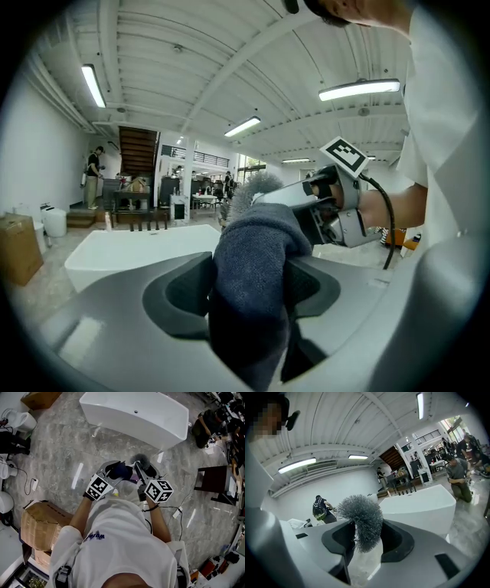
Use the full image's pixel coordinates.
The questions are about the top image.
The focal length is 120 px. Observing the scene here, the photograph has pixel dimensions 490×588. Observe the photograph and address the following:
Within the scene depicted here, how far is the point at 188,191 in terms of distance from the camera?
3182mm

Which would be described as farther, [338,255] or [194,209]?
[194,209]

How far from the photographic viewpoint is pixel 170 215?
276.9cm

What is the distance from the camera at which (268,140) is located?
3707 mm

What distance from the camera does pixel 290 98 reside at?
5.583 ft

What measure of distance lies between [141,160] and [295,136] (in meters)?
5.110

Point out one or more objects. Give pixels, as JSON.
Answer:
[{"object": "cloth", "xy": [253, 283]}]

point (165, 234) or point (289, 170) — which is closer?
point (165, 234)

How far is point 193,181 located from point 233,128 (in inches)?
79.53

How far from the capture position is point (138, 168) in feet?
10.375

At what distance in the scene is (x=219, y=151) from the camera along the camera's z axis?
4886 millimetres

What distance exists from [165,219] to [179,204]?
1.728 m

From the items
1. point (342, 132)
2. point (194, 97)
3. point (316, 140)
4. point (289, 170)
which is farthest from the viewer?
point (289, 170)

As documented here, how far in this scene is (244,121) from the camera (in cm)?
229.4

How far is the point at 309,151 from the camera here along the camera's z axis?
155.00 inches

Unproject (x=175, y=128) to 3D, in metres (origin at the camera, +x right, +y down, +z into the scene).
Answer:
(-2.020, -1.915, 2.770)

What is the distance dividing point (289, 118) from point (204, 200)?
133.61 inches

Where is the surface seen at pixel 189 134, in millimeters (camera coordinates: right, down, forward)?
(-1659, -1850, 3081)
